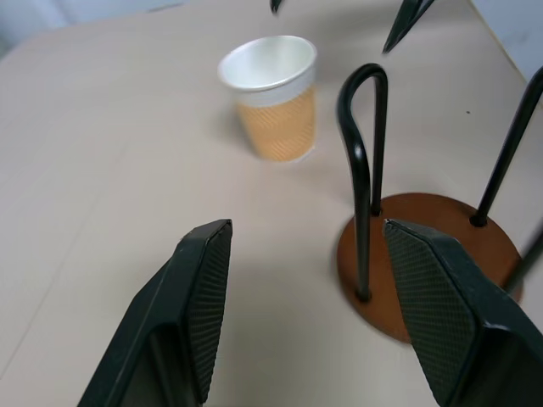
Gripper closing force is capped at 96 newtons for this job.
Q1. How far is the holder at (399, 209) from where the picture was taken (inches)? Round it.
A1. 9 inches

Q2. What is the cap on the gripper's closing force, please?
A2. 96 newtons

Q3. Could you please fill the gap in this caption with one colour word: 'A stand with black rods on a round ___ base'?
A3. Brown

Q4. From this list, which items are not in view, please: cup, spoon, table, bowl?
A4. Spoon and bowl

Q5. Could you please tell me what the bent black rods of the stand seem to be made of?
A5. The black rods seem to be made of metal.

